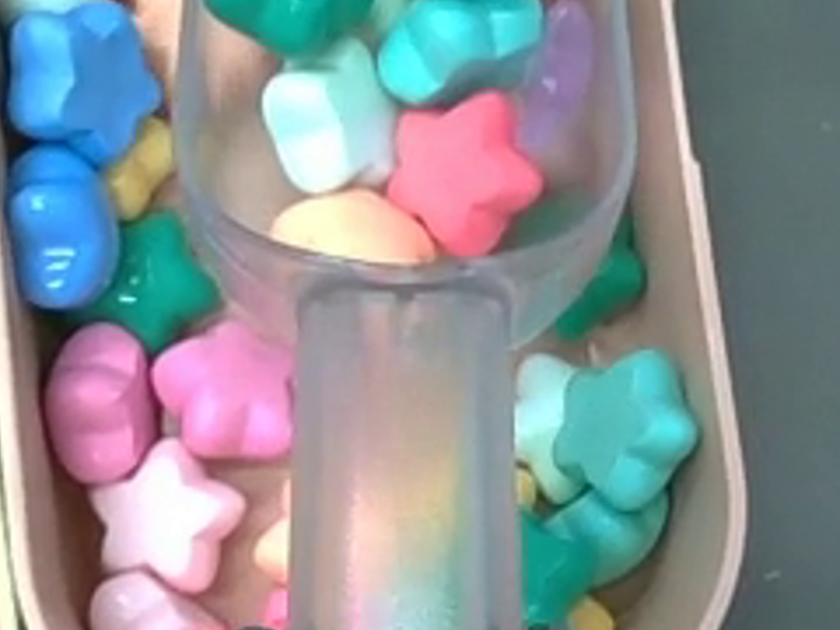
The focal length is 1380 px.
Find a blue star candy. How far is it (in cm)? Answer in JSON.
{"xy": [82, 85], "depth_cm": 19.5}
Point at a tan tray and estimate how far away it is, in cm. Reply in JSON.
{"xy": [673, 617], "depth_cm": 20.2}
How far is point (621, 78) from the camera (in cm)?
20.3
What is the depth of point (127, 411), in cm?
20.5
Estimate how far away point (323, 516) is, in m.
0.138
